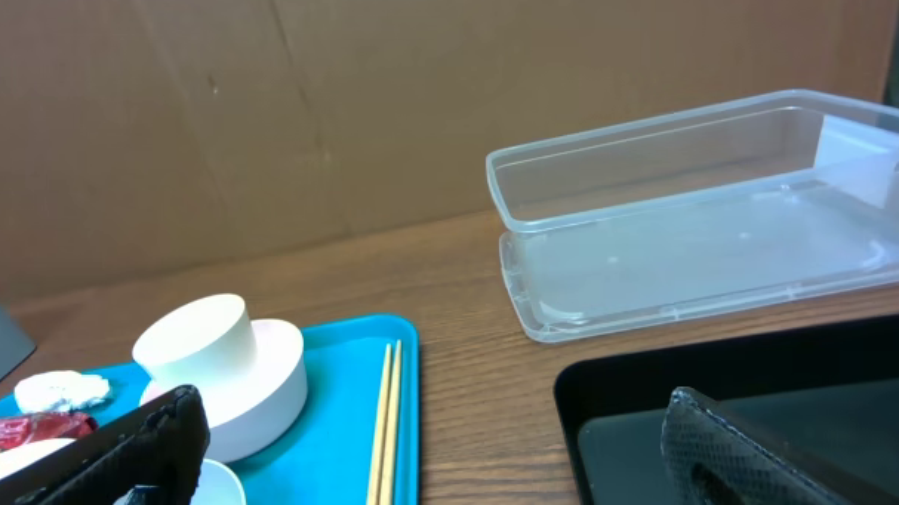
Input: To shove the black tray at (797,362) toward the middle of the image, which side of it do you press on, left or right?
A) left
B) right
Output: B
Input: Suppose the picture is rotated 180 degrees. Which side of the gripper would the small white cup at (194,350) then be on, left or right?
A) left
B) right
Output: B
